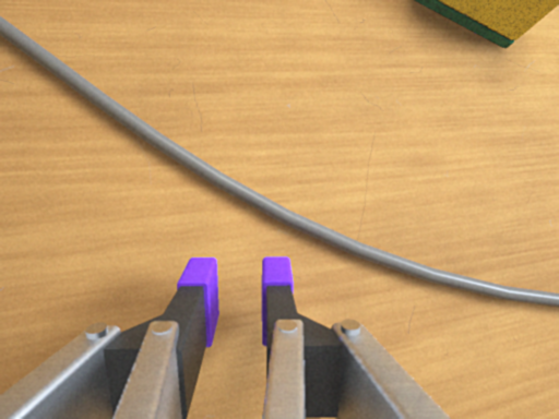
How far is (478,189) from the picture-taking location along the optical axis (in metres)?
0.182

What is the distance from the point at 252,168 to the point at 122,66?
74 mm

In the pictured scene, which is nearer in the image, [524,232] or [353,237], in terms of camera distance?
[353,237]

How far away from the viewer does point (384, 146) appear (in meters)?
0.176

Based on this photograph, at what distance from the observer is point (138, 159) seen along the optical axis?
148 millimetres

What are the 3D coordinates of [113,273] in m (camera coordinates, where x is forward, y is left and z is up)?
(0.134, 0.064, -0.024)

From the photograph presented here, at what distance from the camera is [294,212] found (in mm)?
157

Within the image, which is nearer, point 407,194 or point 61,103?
point 61,103

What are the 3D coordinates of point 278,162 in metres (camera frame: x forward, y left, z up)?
(0.161, 0.000, 0.022)

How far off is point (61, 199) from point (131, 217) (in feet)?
0.089

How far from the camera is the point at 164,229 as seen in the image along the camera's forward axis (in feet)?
0.468

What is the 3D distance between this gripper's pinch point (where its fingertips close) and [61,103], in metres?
0.108

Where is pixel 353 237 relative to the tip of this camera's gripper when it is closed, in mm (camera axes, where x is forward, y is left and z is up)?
(31, -48, 16)

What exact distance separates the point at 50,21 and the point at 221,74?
77mm

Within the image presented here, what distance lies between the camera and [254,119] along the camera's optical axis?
16.5 cm

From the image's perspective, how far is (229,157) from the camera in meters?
0.157

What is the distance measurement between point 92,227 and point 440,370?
157 millimetres

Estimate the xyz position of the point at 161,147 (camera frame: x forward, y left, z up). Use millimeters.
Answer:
(146, 49, 26)

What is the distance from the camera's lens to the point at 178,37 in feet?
0.549

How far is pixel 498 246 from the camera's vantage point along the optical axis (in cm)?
17.5

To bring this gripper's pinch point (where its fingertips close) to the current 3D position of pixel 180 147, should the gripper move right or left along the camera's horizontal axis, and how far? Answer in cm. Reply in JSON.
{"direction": "left", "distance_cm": 2.7}

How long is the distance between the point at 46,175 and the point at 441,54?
8.25 inches

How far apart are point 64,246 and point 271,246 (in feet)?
0.262
